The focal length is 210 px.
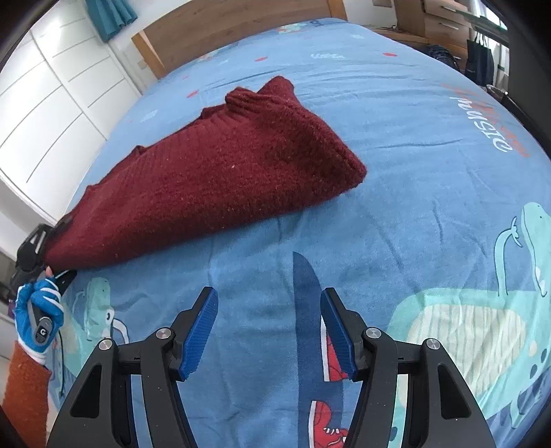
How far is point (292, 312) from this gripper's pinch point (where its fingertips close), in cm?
2.1

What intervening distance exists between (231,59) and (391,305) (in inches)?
37.56

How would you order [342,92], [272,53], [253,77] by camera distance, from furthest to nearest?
1. [272,53]
2. [253,77]
3. [342,92]

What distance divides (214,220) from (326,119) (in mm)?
183

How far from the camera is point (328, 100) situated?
0.254 metres

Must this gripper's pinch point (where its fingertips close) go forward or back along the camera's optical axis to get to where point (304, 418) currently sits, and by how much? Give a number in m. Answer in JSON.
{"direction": "back", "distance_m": 0.027}

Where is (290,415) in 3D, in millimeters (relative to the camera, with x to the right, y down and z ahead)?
(12, 119, 105)

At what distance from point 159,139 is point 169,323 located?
367mm

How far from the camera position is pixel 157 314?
16.9 centimetres

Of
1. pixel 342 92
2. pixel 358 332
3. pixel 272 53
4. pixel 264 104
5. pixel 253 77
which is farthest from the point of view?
pixel 272 53

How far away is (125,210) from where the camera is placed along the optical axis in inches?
8.28

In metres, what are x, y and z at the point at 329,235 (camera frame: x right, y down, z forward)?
(0.043, 0.000, 0.155)

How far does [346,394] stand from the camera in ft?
0.335

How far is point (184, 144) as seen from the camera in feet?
0.769

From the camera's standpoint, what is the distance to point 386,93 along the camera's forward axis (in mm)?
234

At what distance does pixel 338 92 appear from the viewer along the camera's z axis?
0.852 ft

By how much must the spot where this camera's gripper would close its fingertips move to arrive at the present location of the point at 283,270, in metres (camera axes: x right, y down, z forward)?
(0.007, -0.012, 0.024)

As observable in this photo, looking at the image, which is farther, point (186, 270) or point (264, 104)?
point (264, 104)

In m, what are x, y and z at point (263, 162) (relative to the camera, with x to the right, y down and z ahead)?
(-0.007, -0.064, 0.178)

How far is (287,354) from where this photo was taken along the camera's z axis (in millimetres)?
126

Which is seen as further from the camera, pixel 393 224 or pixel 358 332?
pixel 393 224

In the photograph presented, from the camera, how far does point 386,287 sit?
4.91 inches

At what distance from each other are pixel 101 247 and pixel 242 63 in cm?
66.3

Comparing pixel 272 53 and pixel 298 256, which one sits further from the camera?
pixel 272 53

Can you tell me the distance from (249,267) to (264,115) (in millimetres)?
163

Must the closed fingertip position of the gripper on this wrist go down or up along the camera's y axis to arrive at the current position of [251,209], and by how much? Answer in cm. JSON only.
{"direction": "up", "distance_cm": 5.7}

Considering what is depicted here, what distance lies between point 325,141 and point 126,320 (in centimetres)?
25.8
